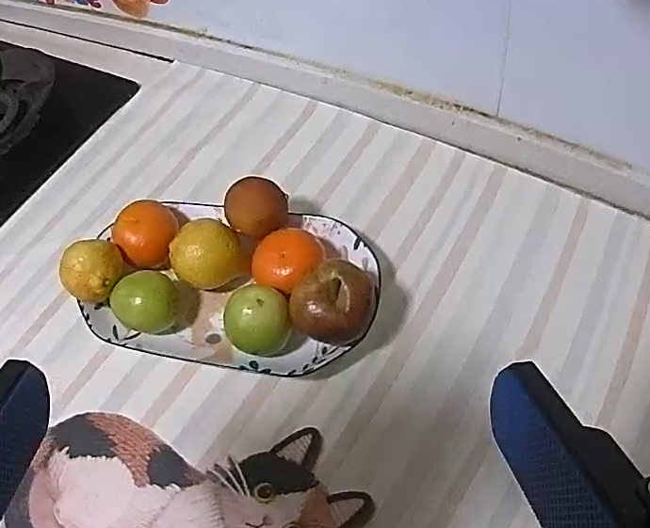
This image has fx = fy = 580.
The range from the camera to the surface at [219, 83] is 0.69 meters.
Of the surface at [363, 166] and the surface at [41, 362], the more remote from the camera is the surface at [363, 166].
The image puts the surface at [388, 294] at a depth of 0.51 meters.
